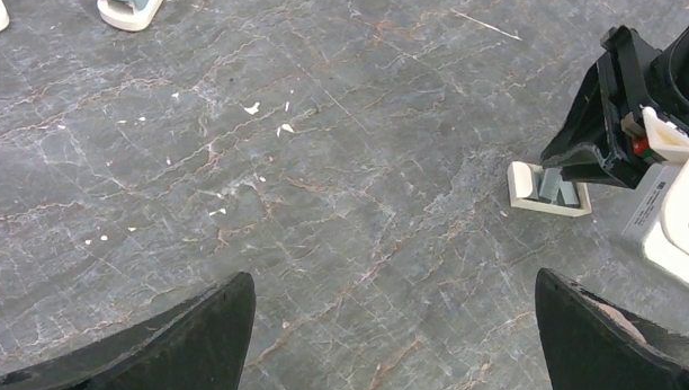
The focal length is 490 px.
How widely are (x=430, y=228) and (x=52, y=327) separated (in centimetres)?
21.0

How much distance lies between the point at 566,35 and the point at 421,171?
240 mm

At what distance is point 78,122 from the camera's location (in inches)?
11.58

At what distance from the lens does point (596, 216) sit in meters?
0.352

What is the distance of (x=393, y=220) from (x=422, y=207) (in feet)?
0.078

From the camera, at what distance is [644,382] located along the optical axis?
0.076 metres

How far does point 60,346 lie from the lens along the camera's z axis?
237 mm

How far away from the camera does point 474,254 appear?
1.021 ft

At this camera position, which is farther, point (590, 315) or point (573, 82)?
point (573, 82)

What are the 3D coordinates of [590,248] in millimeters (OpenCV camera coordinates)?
(180, 39, 337)

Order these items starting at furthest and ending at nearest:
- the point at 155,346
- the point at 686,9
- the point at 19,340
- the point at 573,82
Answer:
the point at 686,9 → the point at 573,82 → the point at 19,340 → the point at 155,346

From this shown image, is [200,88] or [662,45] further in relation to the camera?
[662,45]

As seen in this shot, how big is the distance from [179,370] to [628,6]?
1.907 feet

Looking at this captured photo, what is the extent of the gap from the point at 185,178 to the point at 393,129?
0.465 ft

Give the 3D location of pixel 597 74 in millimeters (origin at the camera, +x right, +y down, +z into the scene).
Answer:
(151, -72, 280)

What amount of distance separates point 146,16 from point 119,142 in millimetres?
92

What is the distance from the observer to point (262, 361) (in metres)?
0.253

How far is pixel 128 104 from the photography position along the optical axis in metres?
0.307

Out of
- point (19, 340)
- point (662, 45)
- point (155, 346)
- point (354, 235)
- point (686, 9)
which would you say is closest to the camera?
point (155, 346)

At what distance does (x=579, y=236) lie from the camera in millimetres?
340

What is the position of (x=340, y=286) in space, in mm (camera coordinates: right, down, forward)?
(-2, 53, 281)

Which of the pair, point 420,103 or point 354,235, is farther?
point 420,103

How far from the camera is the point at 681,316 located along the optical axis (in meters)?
0.326
